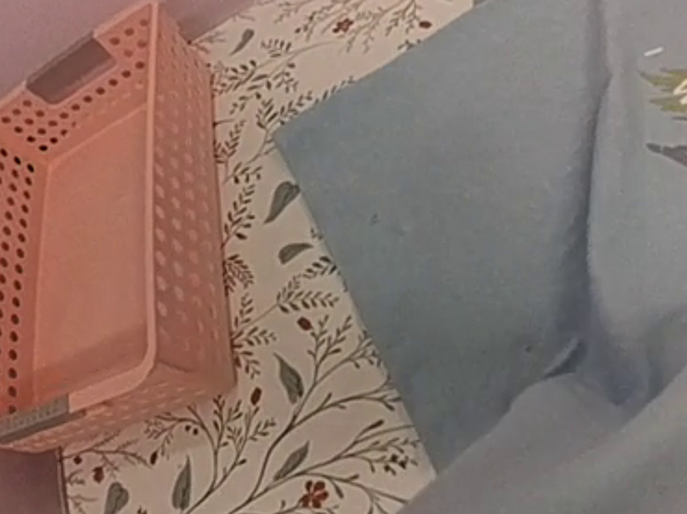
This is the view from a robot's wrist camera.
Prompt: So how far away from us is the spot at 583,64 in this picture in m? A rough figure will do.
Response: 0.34

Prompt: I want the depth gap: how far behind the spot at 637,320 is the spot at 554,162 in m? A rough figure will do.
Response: 0.06

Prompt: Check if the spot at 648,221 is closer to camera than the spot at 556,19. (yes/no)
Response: yes

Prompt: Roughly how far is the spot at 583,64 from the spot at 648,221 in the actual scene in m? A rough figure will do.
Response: 0.11

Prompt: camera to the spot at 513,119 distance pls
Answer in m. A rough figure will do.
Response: 0.35

